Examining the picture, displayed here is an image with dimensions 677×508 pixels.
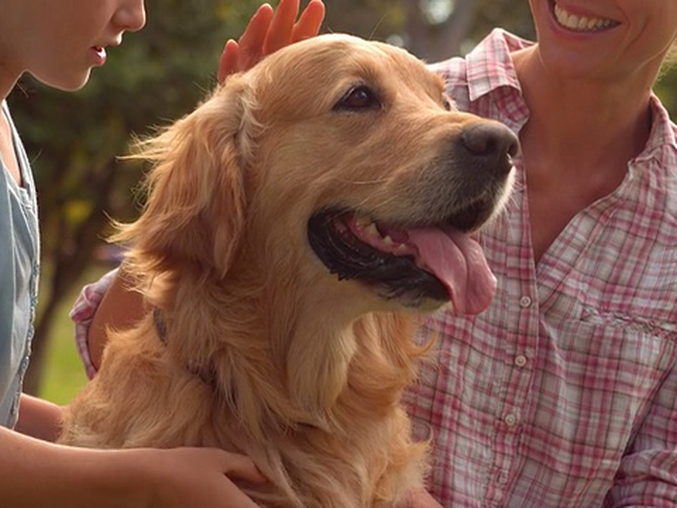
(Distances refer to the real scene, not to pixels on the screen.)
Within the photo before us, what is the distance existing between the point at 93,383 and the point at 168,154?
637 mm

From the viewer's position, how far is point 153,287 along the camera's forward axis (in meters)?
3.43

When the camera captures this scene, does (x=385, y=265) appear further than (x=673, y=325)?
No

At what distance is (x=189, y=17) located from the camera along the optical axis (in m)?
12.4

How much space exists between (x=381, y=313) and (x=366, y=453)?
38 cm

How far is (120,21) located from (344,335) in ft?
3.19

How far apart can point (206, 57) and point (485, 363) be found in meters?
8.96

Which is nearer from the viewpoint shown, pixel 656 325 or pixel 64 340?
pixel 656 325

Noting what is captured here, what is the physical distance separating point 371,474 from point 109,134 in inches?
365

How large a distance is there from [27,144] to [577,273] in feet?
28.7

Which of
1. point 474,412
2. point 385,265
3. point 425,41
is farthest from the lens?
point 425,41

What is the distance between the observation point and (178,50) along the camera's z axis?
40.3ft

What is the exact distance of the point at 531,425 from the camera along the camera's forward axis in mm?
3953

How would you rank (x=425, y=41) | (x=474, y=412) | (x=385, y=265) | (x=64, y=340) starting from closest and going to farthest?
(x=385, y=265)
(x=474, y=412)
(x=425, y=41)
(x=64, y=340)

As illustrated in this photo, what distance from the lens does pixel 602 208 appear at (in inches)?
156

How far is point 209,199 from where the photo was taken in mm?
3353

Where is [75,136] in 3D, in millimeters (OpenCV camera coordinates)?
(-2316, -1037, 11837)

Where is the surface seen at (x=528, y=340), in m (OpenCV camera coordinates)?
(0.55, 0.25, 3.89)

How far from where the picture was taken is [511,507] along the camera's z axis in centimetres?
398

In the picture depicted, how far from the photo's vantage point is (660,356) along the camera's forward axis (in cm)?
395

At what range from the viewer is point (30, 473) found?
9.29ft

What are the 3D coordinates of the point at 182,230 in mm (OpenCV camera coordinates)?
(-384, -57, 3311)
